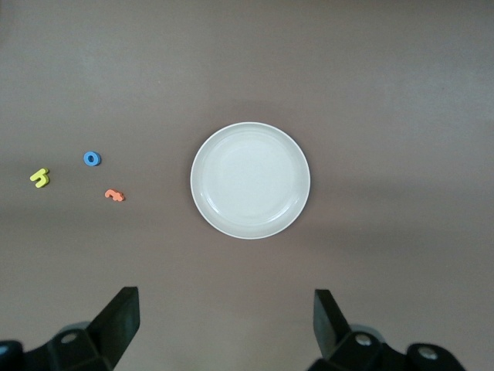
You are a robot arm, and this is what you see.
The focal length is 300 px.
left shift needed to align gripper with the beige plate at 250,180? no
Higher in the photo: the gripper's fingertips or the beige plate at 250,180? the beige plate at 250,180
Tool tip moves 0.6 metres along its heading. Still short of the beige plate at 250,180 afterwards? no
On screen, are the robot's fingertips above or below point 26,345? above
